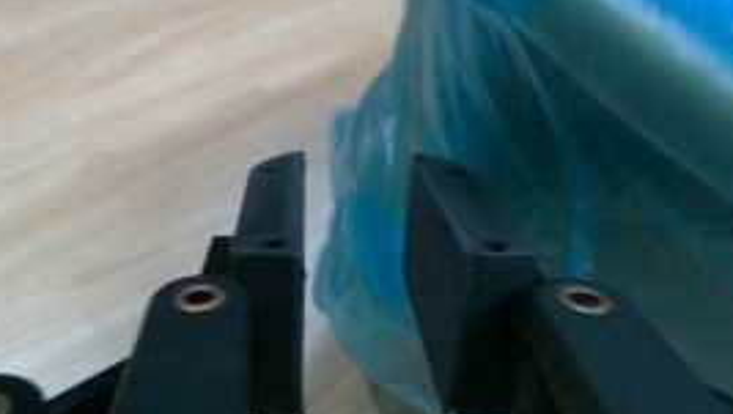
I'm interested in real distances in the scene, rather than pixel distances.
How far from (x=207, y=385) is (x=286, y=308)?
21mm

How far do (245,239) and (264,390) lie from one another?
2.1 centimetres

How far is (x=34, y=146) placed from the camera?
281 mm

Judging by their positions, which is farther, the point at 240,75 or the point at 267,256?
the point at 240,75

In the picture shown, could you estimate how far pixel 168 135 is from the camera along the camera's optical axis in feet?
0.994

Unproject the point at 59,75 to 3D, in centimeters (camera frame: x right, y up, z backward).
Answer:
(-17.1, 7.3, -31.2)

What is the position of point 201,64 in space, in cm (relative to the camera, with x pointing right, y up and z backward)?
(-9.7, 8.4, -34.0)

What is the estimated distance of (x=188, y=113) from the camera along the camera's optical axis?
1.035ft

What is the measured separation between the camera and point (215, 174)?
29.5 centimetres

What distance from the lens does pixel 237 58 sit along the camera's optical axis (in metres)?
0.350

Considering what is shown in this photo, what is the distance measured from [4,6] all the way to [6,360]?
23.1cm

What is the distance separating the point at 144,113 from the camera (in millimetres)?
309

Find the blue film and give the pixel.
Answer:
(366, 228)

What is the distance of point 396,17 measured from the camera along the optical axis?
406 mm

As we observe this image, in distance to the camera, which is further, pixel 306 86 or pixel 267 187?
pixel 306 86

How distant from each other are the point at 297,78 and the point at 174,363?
0.306m

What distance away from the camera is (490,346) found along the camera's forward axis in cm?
8.2

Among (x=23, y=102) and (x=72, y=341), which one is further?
(x=23, y=102)
